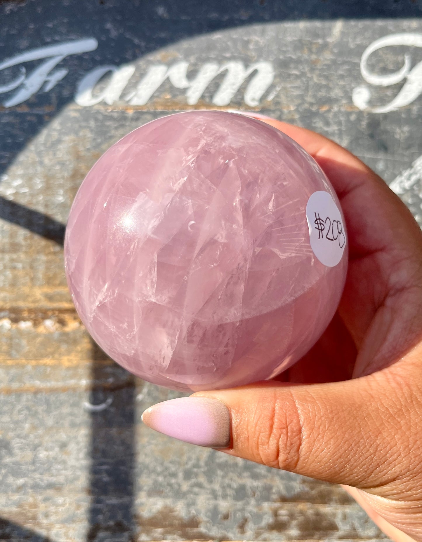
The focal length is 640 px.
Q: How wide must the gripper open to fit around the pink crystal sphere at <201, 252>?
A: 6.7 cm
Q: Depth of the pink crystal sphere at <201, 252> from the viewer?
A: 14.8 cm
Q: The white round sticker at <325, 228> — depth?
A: 16.3 cm
